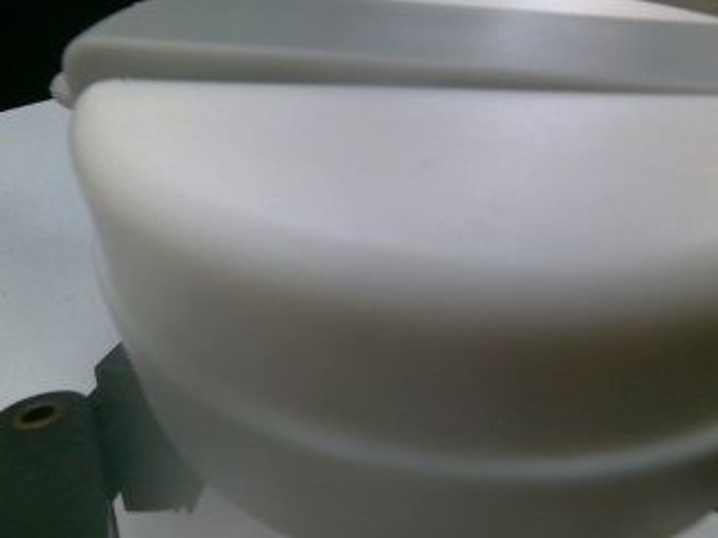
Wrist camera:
> depth of point x=77, y=442
In mm, please.
57 millimeters.
> What depth does the camera see point x=61, y=503 at (mm)?
50 millimeters.
> Does point x=75, y=238 appear closer to the camera than point x=120, y=420 in this picture? (Y/N)
N.
> Is it point x=21, y=128 or point x=14, y=366 that's farther from the camera?
Point x=21, y=128.
> How far does point x=140, y=411 lie from the point of view of this shot (mm)?
73 millimeters.
> Q: distance between point x=120, y=420 and point x=14, y=366 (mm)?
133 millimeters.
